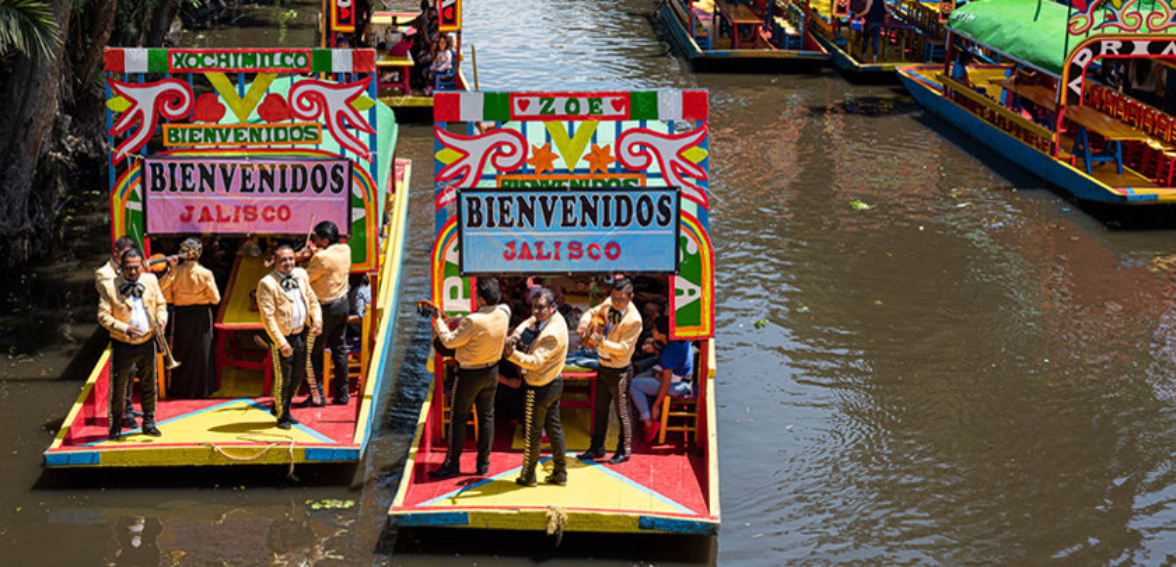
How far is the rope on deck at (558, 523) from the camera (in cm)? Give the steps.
Edge pixels: (562, 509), (555, 543)
True size ≈ 28.1 cm
Size in pixels = √((562 - 555)² + (543 - 509)²) = 35 px
Focal length ≈ 1320 px
Depth = focal length · true size / size in pixels = 1320 · 28.1 / 35 = 1059.8 cm
